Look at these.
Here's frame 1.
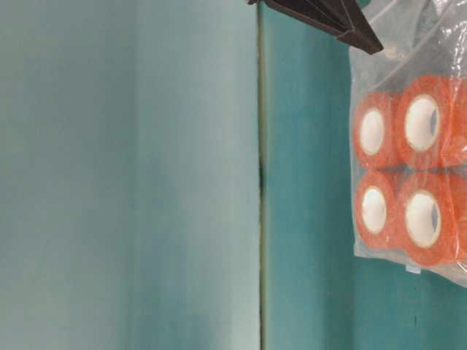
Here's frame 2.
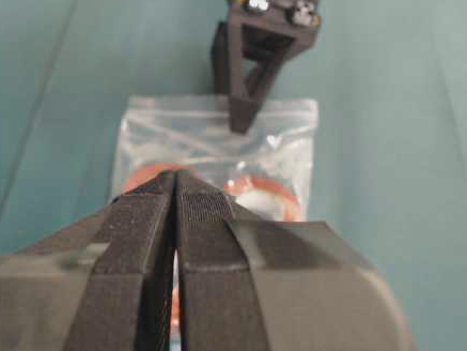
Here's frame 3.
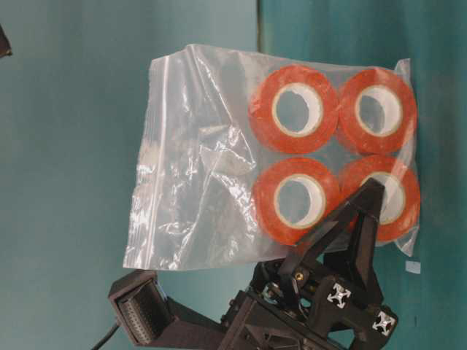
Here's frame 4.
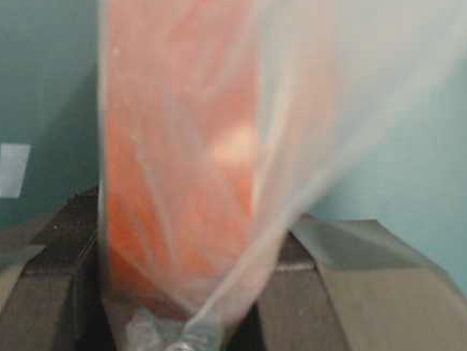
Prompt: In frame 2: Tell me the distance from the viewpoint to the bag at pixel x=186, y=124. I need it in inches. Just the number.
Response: 20.2

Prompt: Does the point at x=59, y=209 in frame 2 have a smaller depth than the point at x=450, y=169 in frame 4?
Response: no

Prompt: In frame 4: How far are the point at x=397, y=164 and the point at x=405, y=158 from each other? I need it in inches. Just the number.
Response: 0.1

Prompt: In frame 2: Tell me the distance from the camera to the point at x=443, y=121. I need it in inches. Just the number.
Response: 22.4

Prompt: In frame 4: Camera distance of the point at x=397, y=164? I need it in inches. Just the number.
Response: 6.7

